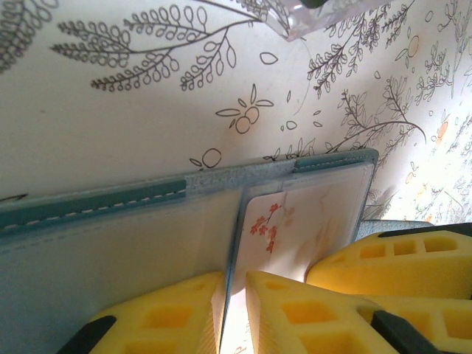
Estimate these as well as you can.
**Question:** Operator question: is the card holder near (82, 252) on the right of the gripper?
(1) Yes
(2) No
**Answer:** 2

